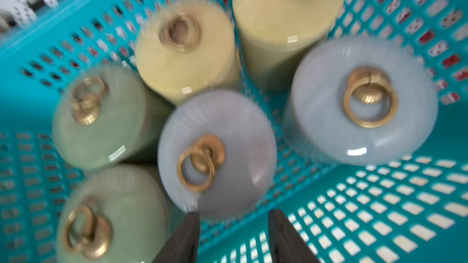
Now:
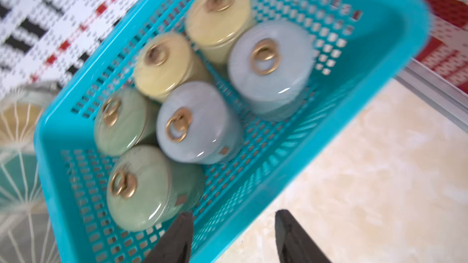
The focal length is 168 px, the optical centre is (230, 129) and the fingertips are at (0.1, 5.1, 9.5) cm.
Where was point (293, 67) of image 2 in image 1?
[403, 132]
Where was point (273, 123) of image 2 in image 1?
[307, 163]
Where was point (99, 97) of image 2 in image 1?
[71, 61]
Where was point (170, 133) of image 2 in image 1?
[184, 172]
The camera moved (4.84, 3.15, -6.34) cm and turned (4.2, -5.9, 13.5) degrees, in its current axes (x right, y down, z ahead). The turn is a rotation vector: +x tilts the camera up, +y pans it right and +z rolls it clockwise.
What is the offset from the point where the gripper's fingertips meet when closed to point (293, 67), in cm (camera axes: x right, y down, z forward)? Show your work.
Same point in image 1: (403, 132)
Lens distortion: small
Corrected for the turn = (403, 132) rotated by (-4.2, 5.9, -13.5) degrees = (439, 98)
Shift in x = 439 - 293 = 146 px
Pixels from centre = 439 - 230 = 209 px
Depth = (focal length * move right - pixels from centre * move ahead) / shift = (168 * 4.84 - 209 * (-6.34)) / 146 = (813.12 - (-1325.06)) / 146 = 2138.18 / 146 = 14.6 cm
Right of the camera: about 5.5 cm
Down from the camera: about -5.1 cm
From the fingertips = (right, down, depth) - fingertips = (5.5, -5.1, 14.6) - (0.1, 5.1, 9.5) = (5.4, -10.2, 5.1) cm
Between the fingers? no
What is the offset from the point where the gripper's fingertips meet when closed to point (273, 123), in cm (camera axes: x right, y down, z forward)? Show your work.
Same point in image 1: (307, 163)
Lens distortion: small
Corrected for the turn = (307, 163) rotated by (-4.2, 5.9, -13.5) degrees = (338, 156)
Shift in x = 338 - 273 = 65 px
Pixels from centre = 338 - 230 = 108 px
Depth = (focal length * move right - pixels from centre * move ahead) / shift = (168 * 4.84 - 108 * (-6.34)) / 65 = (813.12 - (-684.72)) / 65 = 1497.84 / 65 = 23.0 cm
Right of the camera = (x - centre x) * depth / focal length = (273 - 230) * 23.0 / 168 = 5.9 cm
Down from the camera = (y - centre y) * depth / focal length = (123 - 129) * 23.0 / 168 = -0.8 cm
From the fingertips = (right, down, depth) - fingertips = (5.9, -0.8, 23.0) - (0.1, 5.1, 9.5) = (5.8, -5.9, 13.5) cm
Between the fingers? no
